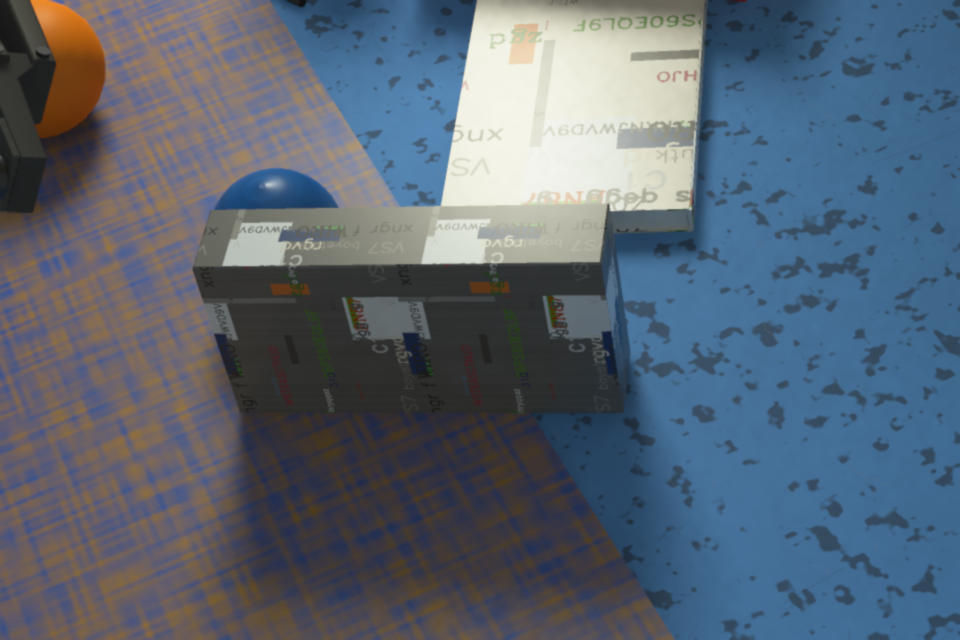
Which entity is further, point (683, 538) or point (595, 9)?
point (595, 9)

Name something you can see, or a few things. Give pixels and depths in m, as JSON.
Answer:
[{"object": "book", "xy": [583, 109], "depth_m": 1.143}]

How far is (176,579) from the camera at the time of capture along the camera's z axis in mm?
980

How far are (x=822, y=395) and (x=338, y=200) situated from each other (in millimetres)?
284

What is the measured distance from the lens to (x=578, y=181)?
1.105 meters

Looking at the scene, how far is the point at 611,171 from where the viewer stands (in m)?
1.106

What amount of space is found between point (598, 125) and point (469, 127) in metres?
0.068

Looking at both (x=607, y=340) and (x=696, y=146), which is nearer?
(x=607, y=340)

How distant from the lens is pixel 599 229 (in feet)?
3.138

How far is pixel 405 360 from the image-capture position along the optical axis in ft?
3.291

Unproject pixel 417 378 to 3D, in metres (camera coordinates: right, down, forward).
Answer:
(-0.029, 0.027, 1.011)

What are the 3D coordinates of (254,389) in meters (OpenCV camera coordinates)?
(-0.105, 0.032, 1.032)

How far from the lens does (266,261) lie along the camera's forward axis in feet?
3.193

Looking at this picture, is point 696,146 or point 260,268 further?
point 696,146

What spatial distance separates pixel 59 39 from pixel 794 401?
0.443 meters

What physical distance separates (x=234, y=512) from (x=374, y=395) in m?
0.084

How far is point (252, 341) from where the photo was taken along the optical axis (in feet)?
3.305

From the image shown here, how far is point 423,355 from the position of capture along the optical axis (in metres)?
0.999
